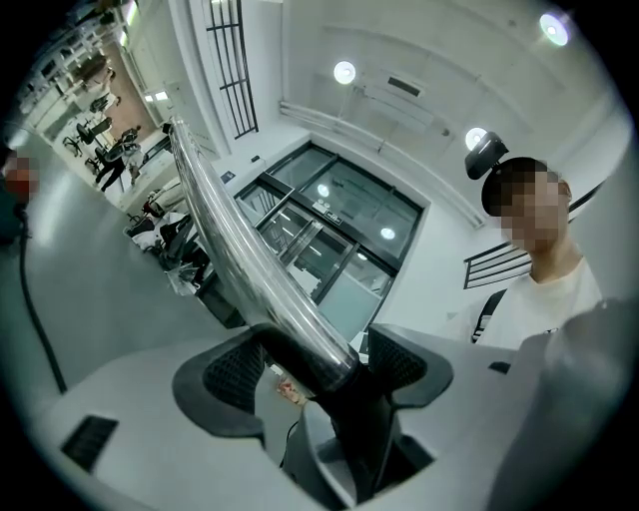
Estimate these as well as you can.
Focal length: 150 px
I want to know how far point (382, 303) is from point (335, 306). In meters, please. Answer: 0.80
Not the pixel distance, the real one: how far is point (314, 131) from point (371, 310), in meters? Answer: 4.47
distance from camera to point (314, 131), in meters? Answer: 3.40
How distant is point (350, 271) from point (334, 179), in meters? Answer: 2.26
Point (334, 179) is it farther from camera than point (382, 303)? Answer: Yes.
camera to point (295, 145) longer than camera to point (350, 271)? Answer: Yes.
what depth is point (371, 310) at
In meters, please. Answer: 2.37
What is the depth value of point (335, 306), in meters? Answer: 2.37
